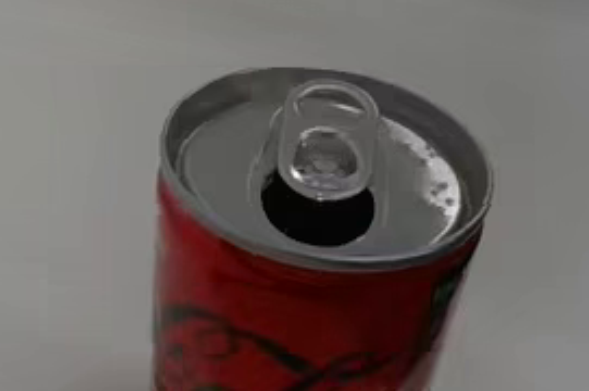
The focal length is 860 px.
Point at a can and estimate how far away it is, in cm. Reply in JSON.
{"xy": [311, 346], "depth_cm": 12.5}
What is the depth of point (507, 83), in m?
0.372
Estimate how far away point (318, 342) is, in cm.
12.5
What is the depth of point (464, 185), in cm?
13.4
